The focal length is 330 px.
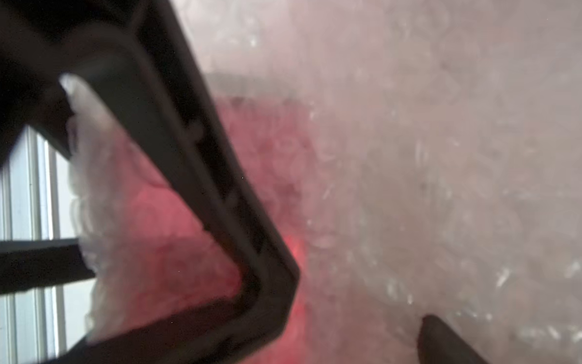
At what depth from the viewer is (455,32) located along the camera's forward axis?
0.099m

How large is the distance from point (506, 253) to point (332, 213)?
51mm

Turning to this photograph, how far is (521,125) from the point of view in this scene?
0.310ft

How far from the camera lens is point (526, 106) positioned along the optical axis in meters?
0.094

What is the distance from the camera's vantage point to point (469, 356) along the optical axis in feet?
0.268

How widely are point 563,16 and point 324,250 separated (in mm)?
94

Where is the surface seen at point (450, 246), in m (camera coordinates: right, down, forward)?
(0.047, 0.017, 0.103)

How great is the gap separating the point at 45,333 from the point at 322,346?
0.525 ft

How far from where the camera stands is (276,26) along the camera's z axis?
0.123 meters

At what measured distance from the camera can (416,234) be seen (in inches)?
4.20

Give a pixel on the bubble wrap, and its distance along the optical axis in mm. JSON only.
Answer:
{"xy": [481, 159], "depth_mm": 99}

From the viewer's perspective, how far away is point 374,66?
109mm

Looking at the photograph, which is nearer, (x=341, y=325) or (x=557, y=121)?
(x=557, y=121)

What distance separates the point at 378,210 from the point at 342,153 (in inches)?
0.83

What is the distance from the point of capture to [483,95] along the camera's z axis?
3.84 inches

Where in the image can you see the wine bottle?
[265, 139]

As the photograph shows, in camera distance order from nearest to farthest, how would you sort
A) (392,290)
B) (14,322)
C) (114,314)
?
(114,314) → (392,290) → (14,322)

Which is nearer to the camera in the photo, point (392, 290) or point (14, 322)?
point (392, 290)

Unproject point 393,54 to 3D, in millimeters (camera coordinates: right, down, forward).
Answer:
(33, -39, 107)
